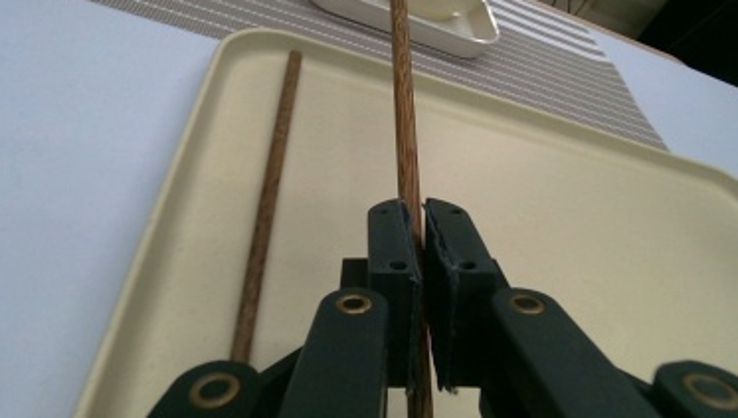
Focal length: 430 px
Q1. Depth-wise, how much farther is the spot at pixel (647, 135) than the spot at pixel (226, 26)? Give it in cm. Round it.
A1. About 11 cm.

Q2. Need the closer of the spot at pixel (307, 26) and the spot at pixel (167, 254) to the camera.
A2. The spot at pixel (167, 254).

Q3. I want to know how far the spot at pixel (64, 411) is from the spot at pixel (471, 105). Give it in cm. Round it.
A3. About 23 cm.

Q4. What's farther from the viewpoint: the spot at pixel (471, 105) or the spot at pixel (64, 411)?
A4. The spot at pixel (471, 105).

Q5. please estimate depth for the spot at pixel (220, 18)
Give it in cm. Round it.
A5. About 24 cm.

